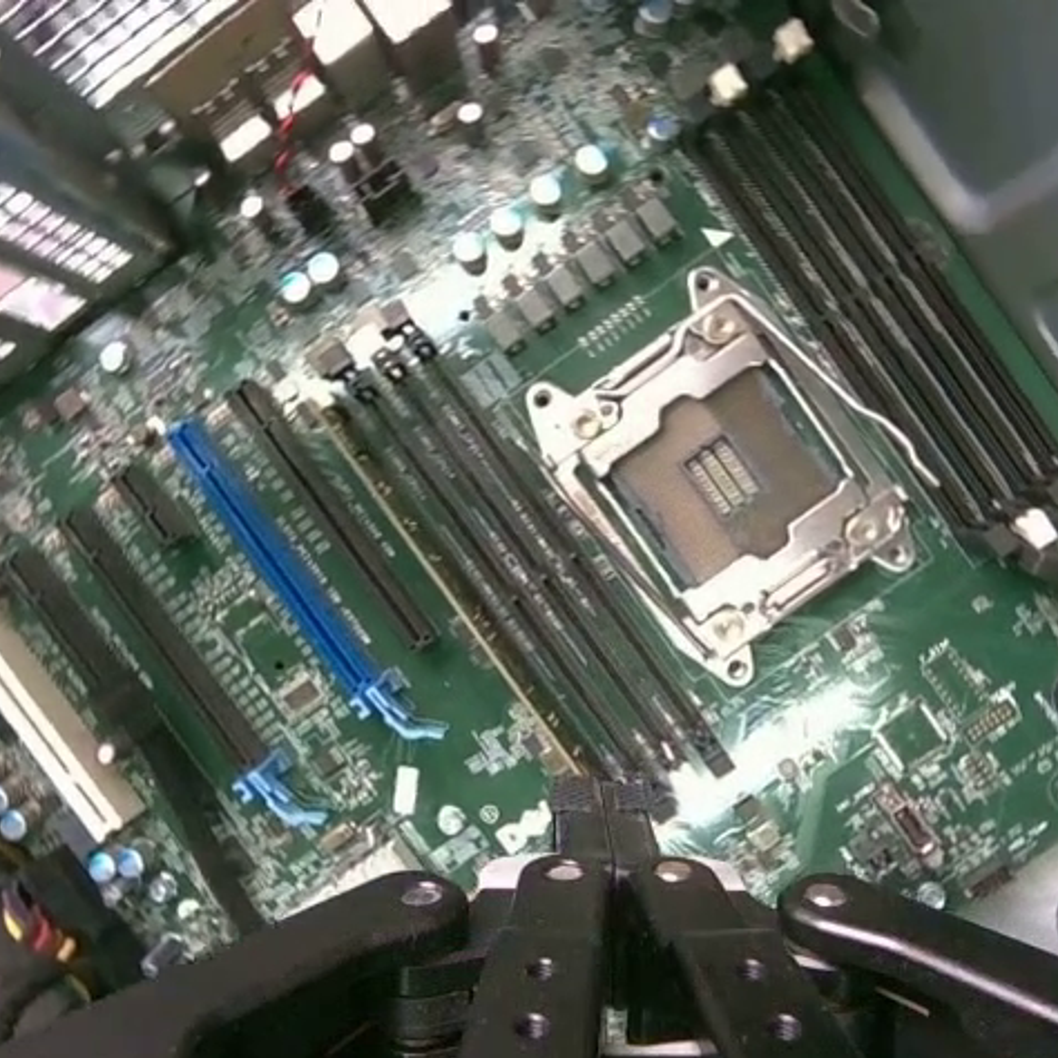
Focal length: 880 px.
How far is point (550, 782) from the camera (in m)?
0.256
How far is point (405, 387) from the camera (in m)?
0.247
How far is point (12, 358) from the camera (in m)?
0.246
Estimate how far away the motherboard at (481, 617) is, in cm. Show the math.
Real span ≈ 30.6 cm
Endpoints: (94, 878), (978, 284)
Span in the image = sqrt((978 - 94)^2 + (878 - 284)^2) = 1065 px
Depth = focal length * real span / span in the image = 880 * 30.6 / 1065 = 25.3 cm
